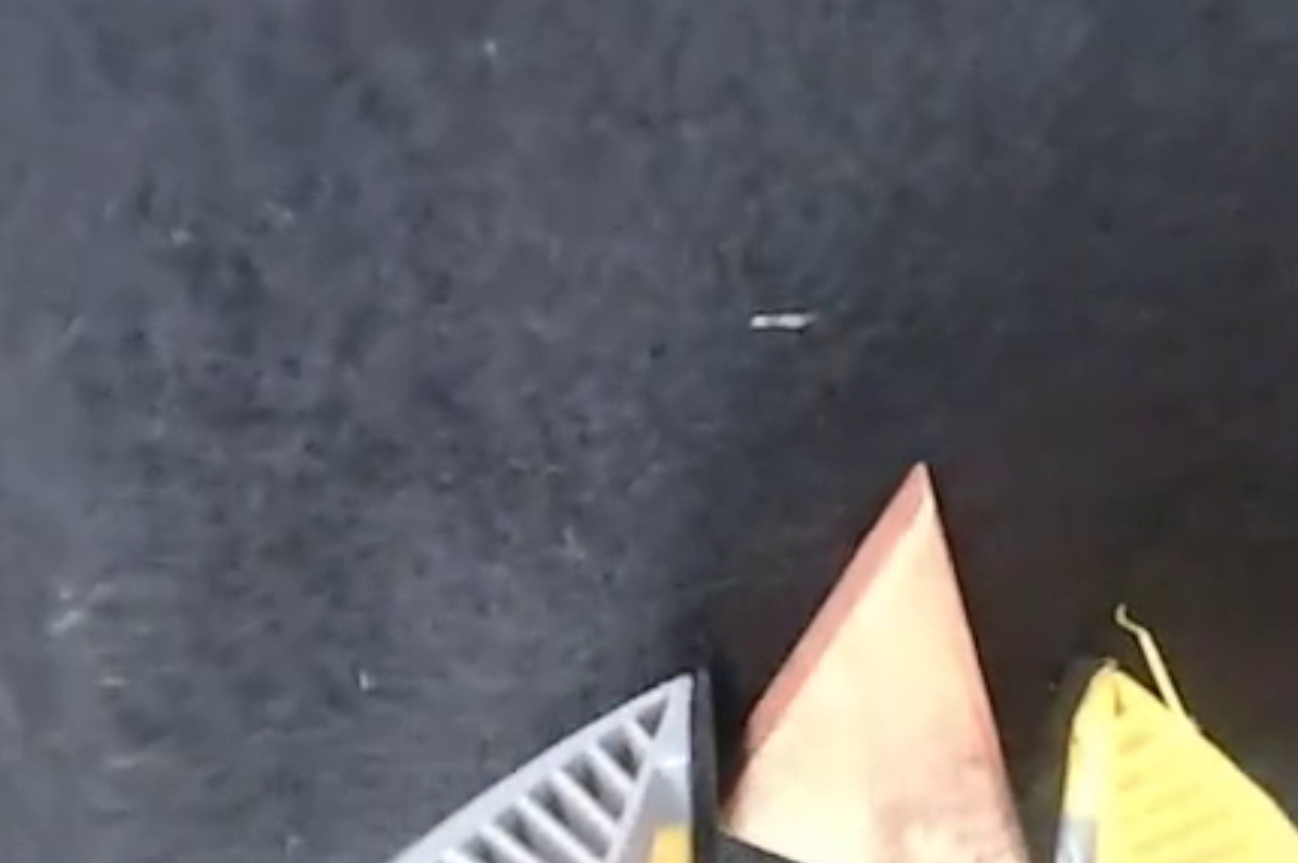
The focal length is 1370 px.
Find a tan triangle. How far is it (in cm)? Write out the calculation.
Location: (882, 807)
Edge pixels: (738, 782), (992, 714)
Size in pixels = sqrt((992 - 738)^2 + (782 - 714)^2) = 263 px
Actual size: about 2.2 cm
Depth = focal length * actual size / size in pixels = 1370 * 2.2 / 263 = 11.5 cm
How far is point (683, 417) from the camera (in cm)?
10.4
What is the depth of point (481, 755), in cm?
11.9
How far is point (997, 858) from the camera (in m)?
0.11
